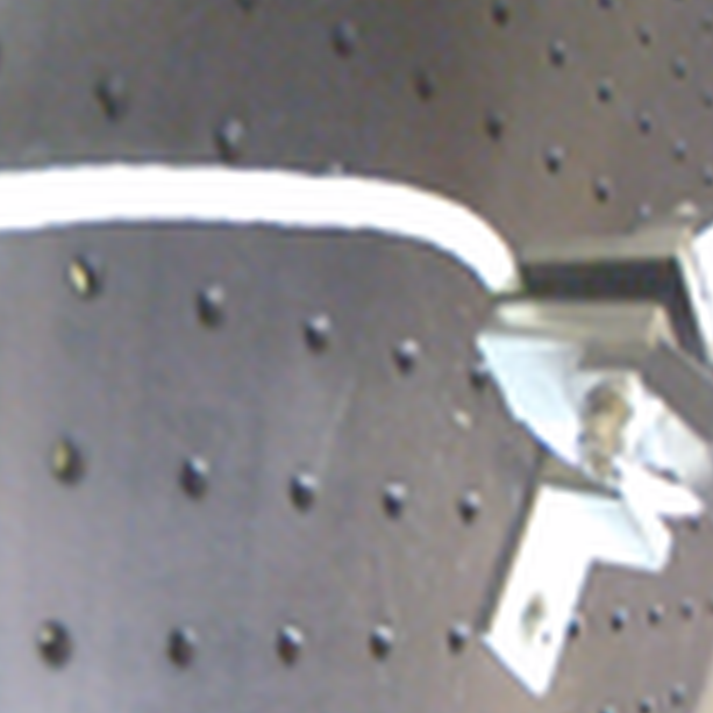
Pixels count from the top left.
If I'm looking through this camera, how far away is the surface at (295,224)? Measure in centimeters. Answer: 15.4
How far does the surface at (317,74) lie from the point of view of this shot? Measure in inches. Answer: 6.2
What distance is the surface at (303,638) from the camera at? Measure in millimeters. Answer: 154
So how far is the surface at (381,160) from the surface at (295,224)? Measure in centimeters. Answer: 2.7
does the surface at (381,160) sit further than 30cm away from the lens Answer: No.
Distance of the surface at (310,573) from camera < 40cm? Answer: Yes.
